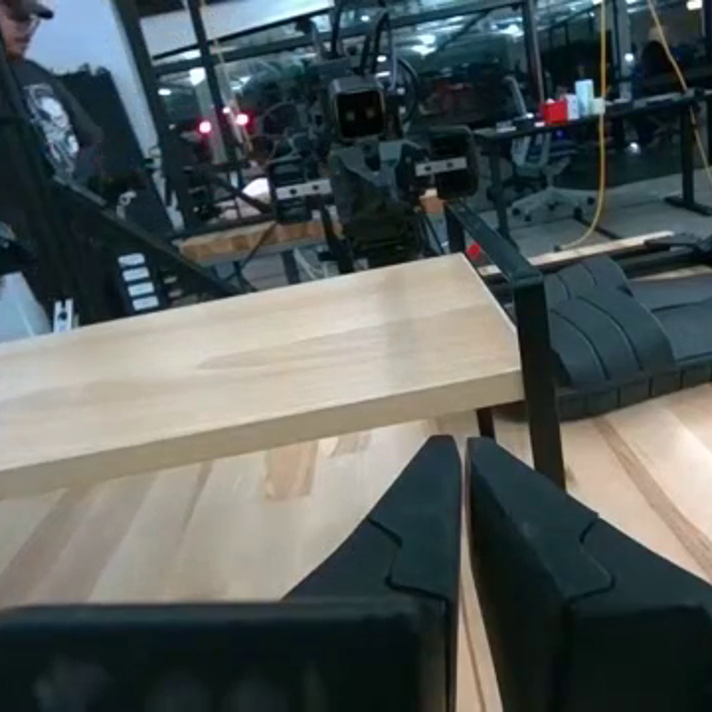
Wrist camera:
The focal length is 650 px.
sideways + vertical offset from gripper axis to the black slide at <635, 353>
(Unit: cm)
Go 15.6 cm right and 11.4 cm down.
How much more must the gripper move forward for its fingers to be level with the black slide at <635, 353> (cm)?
Roughly 35.4 cm ahead of the tips.
